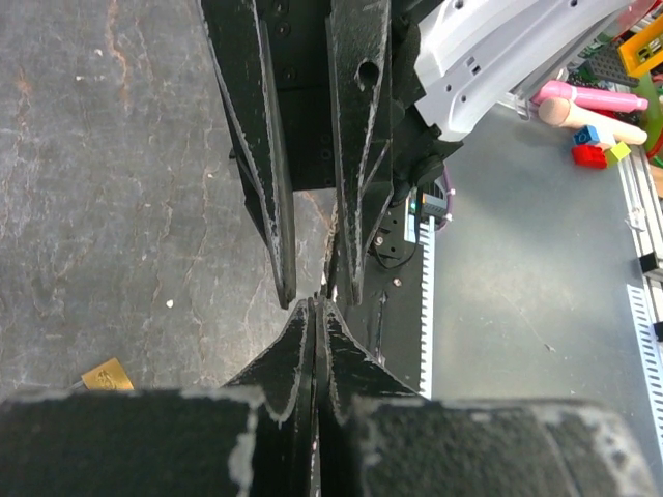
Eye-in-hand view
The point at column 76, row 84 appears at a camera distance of 19.6 in.
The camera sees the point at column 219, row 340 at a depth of 17.3 in.
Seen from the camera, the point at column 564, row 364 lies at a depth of 22.8 in.
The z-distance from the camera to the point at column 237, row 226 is 19.6 in.
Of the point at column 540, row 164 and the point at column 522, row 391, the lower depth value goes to the point at column 522, row 391.
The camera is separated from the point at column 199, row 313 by 17.4 in.
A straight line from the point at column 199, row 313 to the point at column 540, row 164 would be 23.4 in long.
